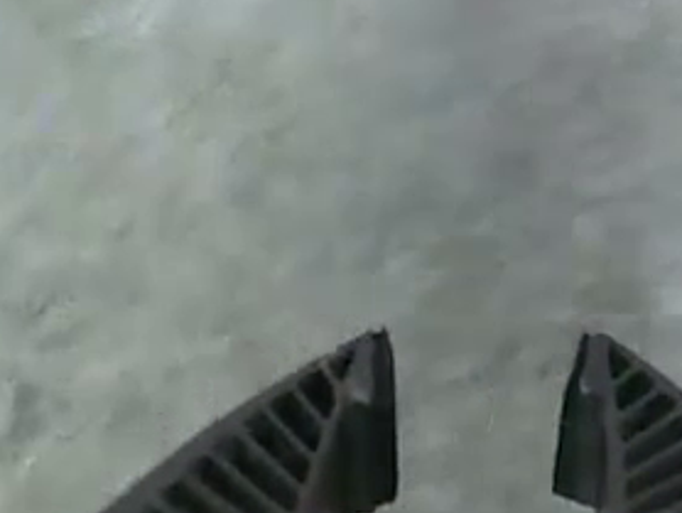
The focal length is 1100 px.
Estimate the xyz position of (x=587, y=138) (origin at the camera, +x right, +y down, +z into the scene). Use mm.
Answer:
(54, -26, 236)

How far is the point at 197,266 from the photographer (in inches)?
9.44

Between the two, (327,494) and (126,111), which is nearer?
(327,494)

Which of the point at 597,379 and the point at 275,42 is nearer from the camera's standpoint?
the point at 597,379

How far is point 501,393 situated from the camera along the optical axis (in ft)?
0.736

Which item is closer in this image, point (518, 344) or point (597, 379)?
point (597, 379)

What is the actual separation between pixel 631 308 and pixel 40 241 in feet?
0.413

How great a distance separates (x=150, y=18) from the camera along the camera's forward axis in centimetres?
25.8

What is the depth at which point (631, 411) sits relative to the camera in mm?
118

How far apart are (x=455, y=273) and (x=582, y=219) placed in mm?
30

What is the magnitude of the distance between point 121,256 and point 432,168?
0.069 m

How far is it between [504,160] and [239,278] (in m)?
0.062

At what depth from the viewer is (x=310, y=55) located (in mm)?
250

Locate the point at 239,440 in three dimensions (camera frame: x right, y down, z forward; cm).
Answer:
(-1.0, 1.8, 11.1)

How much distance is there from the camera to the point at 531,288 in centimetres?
22.9

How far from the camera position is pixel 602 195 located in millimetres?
233

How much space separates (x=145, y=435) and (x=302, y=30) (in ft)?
0.309

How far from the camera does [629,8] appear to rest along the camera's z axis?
243 millimetres

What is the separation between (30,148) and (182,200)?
3.6cm

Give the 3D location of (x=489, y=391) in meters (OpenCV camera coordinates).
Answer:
(0.030, 0.027, 0.225)

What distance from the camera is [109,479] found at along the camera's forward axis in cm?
22.9
